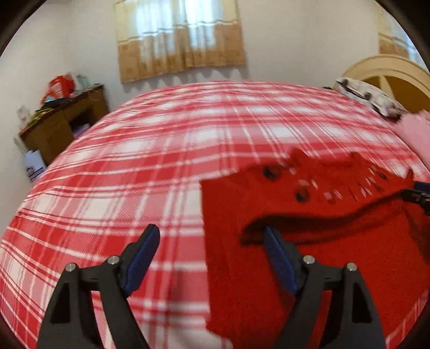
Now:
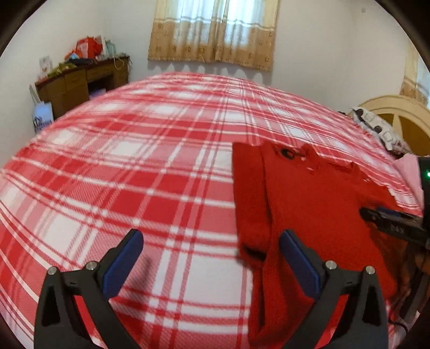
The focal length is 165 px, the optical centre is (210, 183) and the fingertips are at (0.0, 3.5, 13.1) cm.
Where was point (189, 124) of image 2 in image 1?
[156, 160]
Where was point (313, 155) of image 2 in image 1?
[304, 160]
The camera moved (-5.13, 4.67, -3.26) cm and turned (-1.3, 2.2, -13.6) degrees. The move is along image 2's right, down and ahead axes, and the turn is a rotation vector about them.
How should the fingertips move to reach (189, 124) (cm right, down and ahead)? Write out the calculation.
Match in image 1: (156, 160)
Lens distortion: small
Without the rotation = (156, 160) rotated by (1.3, -2.2, 13.6) degrees = (156, 143)
Shift in x = 156 - 189 = -33 px
Pixels from centre = 156 - 210 = -54 px
Depth = (focal length * move right - pixels from centre * move ahead) / shift = (165 * (-5.13) - (-54) * (-3.26)) / (-33) = (-846.45 - 176.04) / (-33) = -1022.49 / (-33) = 31.0 cm
Right of the camera: about -4.2 cm
Down from the camera: about -11.7 cm
From the fingertips = (right, down, depth) - fingertips = (-4.2, -11.7, 31.0) - (0.0, 3.5, 13.1) = (-4.2, -15.2, 17.9) cm
If I closed now, would that point be between the fingertips? no
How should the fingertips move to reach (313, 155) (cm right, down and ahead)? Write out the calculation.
Match in image 1: (304, 160)
Lens distortion: too large to triangulate
Depth by eye: about 25.9 cm
Right of the camera: about 19.1 cm
Down from the camera: about -5.3 cm
From the fingertips = (right, down, depth) - fingertips = (19.1, -5.3, 25.9) - (0.0, 3.5, 13.1) = (19.1, -8.8, 12.8) cm
If I closed now, would that point be between the fingertips? no
